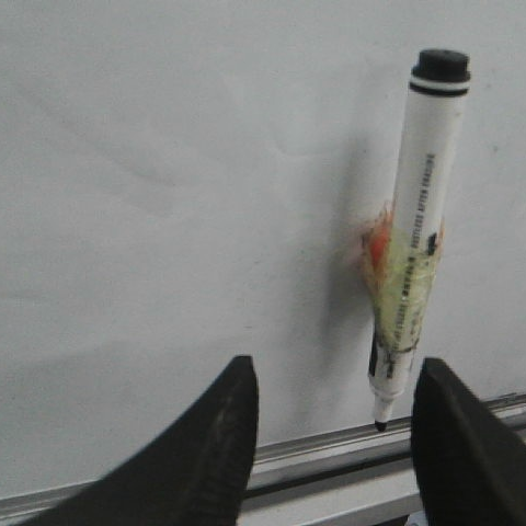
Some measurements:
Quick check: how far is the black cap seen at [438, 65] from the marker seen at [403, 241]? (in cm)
about 4.6 cm

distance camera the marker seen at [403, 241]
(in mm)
about 147 mm

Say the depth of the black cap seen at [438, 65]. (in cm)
about 12.7 cm

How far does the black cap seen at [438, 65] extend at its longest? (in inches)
about 0.5 in

